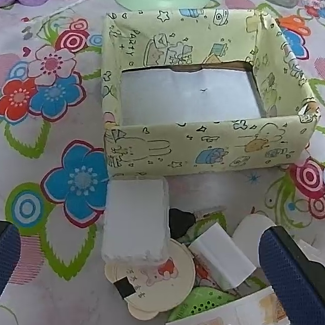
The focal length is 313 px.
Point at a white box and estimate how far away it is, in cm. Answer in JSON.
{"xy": [135, 219], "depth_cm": 26.9}
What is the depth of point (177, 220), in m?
0.301
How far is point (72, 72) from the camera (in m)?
0.404
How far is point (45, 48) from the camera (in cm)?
42.6
